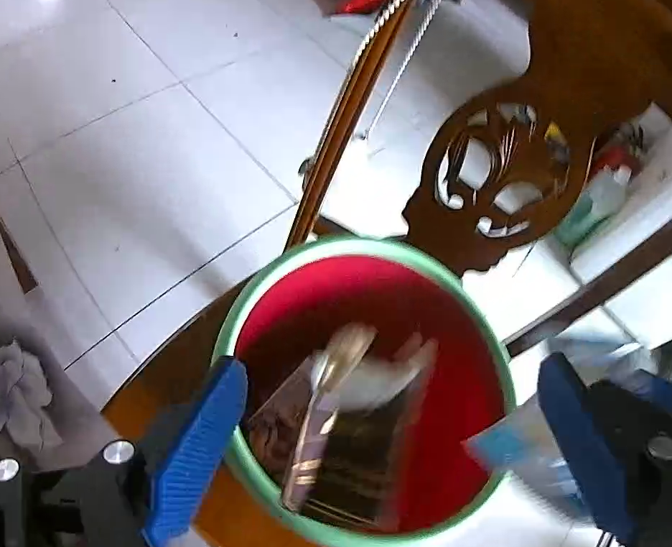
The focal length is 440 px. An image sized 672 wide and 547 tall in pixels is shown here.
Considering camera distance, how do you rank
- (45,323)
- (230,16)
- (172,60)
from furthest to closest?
(230,16), (172,60), (45,323)

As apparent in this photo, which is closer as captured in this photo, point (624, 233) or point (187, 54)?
point (624, 233)

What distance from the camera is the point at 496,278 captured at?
129.8cm

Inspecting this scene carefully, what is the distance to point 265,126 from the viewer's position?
4.289 ft

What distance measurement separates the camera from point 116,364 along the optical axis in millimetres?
876

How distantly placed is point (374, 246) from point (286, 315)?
0.11 meters

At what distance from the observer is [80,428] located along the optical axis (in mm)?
185

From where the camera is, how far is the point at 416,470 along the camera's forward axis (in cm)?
40.6

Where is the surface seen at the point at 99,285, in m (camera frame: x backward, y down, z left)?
(-0.939, 0.035, 0.562)

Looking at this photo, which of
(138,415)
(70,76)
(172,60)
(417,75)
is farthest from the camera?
(417,75)

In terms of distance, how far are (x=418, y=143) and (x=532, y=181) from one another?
3.668ft

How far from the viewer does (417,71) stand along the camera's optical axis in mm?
1687

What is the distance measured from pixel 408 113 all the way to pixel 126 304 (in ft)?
3.82

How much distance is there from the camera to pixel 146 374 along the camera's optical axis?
497 millimetres

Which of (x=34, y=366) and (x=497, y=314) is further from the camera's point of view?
(x=497, y=314)

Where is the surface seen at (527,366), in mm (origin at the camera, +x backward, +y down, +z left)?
(-1162, 276, -540)

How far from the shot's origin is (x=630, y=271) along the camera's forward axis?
15.69 inches

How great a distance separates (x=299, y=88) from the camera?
4.689 ft

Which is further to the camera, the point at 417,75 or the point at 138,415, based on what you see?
the point at 417,75

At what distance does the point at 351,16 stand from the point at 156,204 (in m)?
1.25

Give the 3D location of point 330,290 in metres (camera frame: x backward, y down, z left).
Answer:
(-0.403, 0.015, 0.005)

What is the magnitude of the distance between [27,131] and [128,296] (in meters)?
0.65

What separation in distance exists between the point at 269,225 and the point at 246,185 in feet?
0.46
